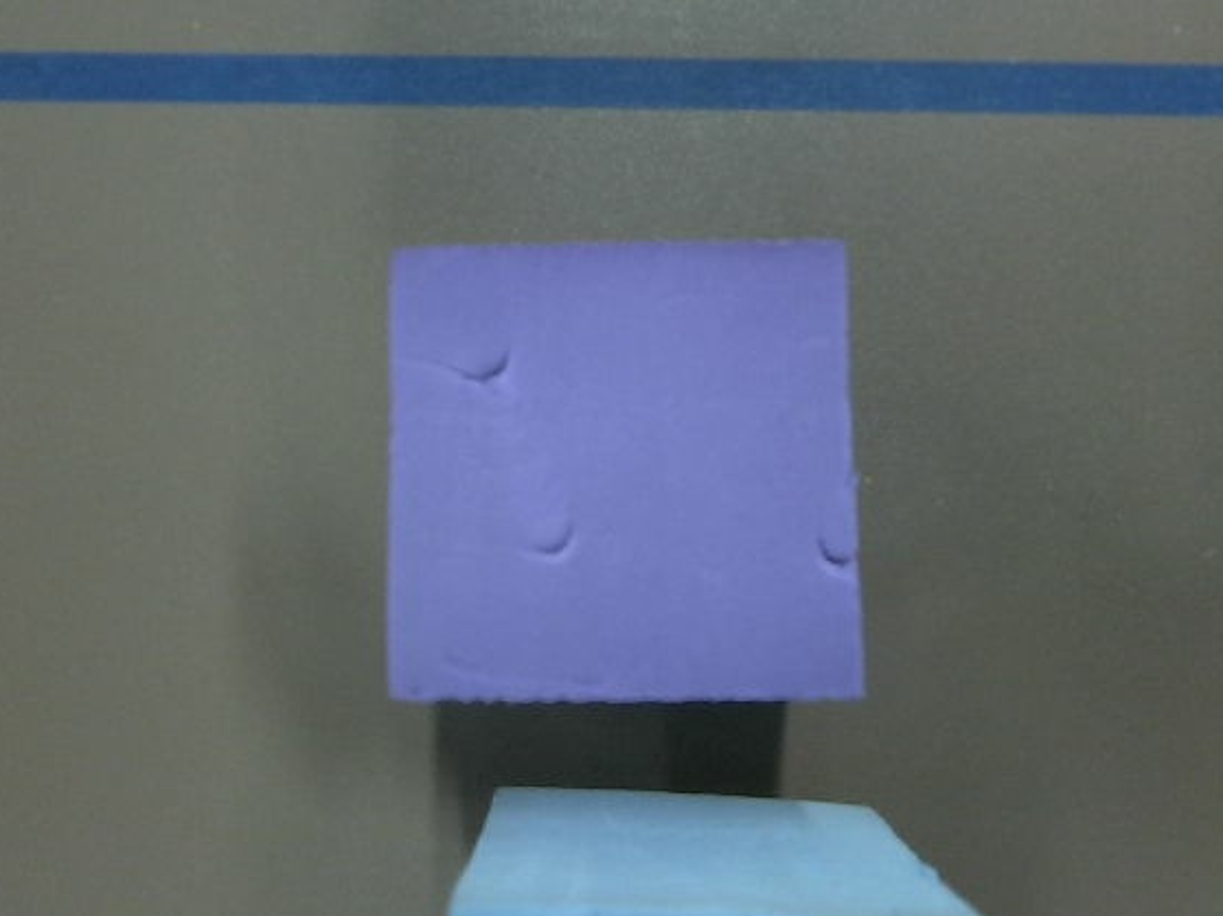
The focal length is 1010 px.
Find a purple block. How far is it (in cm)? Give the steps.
Position in the image: (625, 474)
Edges: (391, 472), (853, 472)
Size in pixels = 853 - 391 = 462 px
Physical size ≈ 6.0 cm
Distance = focal length × physical size / size in pixels = 1010 × 6.0 / 462 = 13.1 cm
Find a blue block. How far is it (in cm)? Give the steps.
Position in the image: (722, 886)
Edges: (461, 876), (939, 876)
Size in pixels = 939 - 461 = 478 px
Physical size ≈ 6.3 cm
Distance = focal length × physical size / size in pixels = 1010 × 6.3 / 478 = 13.3 cm
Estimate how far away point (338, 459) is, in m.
0.19
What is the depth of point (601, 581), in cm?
13.0
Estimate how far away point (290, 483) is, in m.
0.19
